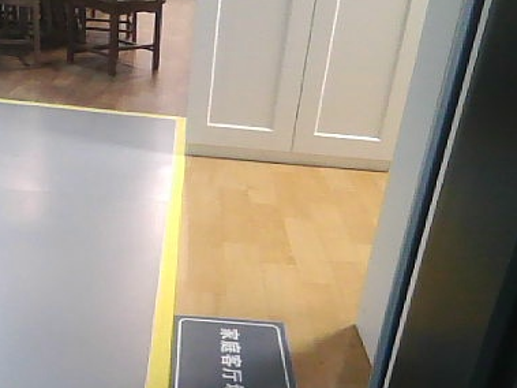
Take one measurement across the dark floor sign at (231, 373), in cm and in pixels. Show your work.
Actual span: about 29.9 cm
Edge pixels: (172, 370), (293, 377)
Span in pixels = sqrt((293 - 172)^2 + (377 - 370)^2) = 121 px
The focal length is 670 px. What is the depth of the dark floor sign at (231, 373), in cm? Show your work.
Distance from the camera = focal length * actual span / span in pixels = 670 * 29.9 / 121 = 165.6 cm
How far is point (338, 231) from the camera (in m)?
2.43
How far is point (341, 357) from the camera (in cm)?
175.2
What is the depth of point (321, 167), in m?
3.04
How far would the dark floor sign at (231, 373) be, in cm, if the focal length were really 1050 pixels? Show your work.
Distance from the camera = focal length * actual span / span in pixels = 1050 * 29.9 / 121 = 259.5 cm
